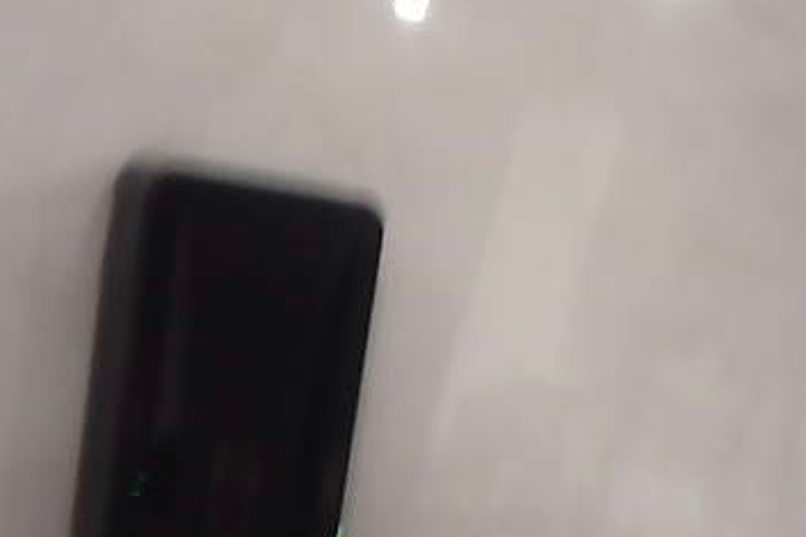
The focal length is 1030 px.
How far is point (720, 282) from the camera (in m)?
0.281
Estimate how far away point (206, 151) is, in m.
0.217
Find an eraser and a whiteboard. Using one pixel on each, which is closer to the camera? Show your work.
Eraser: pixel (218, 481), depth ~ 21.5 cm
Whiteboard: pixel (740, 485), depth ~ 29.8 cm
Compare the depths: 21.5 < 29.8
Closer to the camera: eraser
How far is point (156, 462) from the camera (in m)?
0.208
